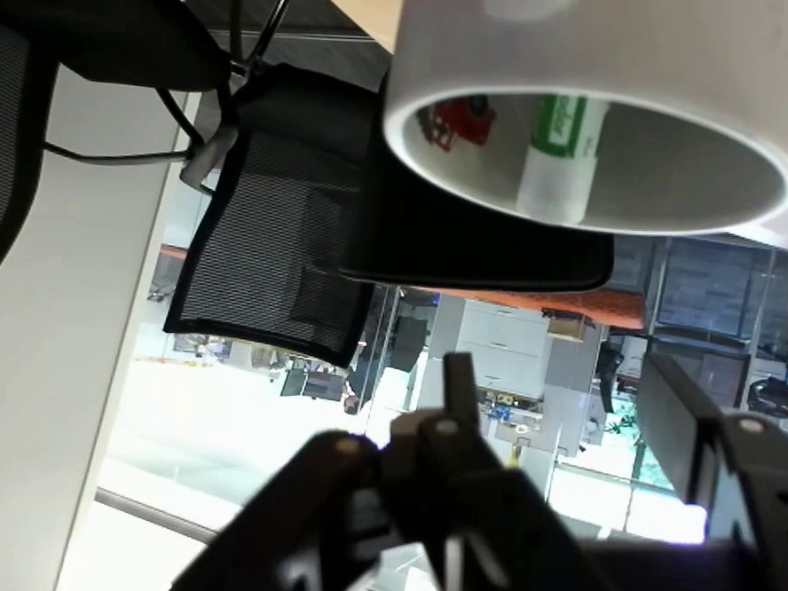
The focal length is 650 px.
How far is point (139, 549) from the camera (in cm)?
411.6
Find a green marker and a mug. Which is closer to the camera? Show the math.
Green marker: at (555, 189), depth ≈ 17.0 cm
Mug: at (701, 74), depth ≈ 9.0 cm
Depths: 9.0 < 17.0
Answer: mug
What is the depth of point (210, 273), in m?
1.465
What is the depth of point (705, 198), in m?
0.159
